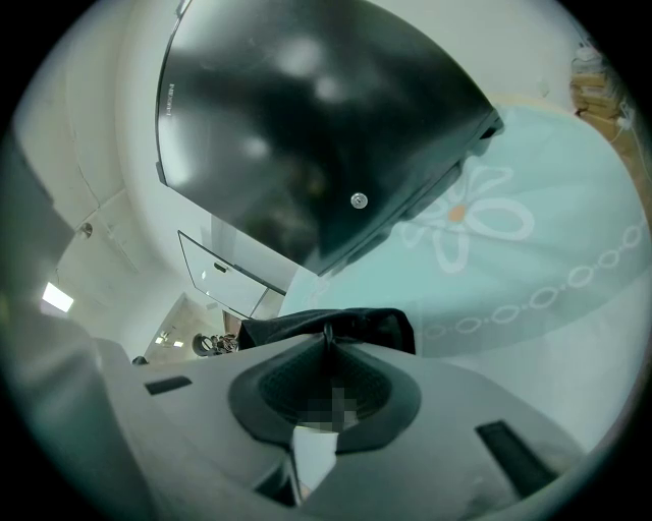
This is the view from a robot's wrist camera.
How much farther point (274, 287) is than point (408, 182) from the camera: 101.8 centimetres.
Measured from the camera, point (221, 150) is 16.7 centimetres away.
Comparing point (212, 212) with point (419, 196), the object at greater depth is point (212, 212).
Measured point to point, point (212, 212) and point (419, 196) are 37.1 centimetres apart.
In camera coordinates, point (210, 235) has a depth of 112.5 centimetres.
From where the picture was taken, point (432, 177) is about 14.8 centimetres away.
